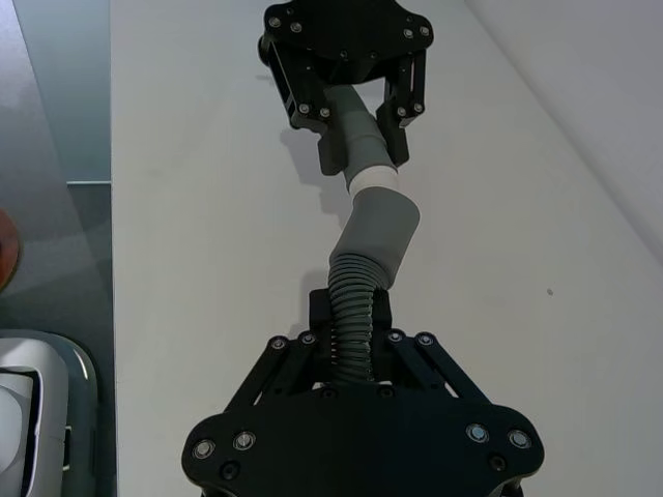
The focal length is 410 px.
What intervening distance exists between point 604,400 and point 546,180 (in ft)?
0.645

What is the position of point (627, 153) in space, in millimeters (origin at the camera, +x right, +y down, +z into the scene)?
(294, -94, 402)

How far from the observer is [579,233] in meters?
0.348

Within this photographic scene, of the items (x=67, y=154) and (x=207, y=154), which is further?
(x=67, y=154)

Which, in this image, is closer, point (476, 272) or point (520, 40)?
point (476, 272)

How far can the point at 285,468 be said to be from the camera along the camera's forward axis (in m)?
0.100

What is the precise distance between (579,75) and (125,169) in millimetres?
462

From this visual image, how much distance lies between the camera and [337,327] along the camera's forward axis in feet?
0.510

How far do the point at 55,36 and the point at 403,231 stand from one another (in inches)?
41.26

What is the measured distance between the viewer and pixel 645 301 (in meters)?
0.321

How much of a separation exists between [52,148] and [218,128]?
1204 mm

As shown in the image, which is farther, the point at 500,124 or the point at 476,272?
the point at 500,124

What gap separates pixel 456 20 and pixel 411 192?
0.308 metres

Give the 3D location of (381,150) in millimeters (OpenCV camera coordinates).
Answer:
(22, -45, 188)

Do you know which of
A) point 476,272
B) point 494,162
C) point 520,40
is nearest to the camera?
point 476,272

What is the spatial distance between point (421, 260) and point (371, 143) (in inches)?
5.40

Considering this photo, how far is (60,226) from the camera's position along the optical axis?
1.130 metres

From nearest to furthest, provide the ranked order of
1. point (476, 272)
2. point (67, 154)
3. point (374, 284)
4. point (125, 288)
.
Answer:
1. point (374, 284)
2. point (125, 288)
3. point (476, 272)
4. point (67, 154)

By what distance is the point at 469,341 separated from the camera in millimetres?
277

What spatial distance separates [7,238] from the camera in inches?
42.65

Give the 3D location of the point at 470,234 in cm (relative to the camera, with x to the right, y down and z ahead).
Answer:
(10.9, -1.1, 32.4)

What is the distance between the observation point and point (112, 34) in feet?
1.228

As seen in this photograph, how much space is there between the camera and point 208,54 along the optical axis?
38.2cm
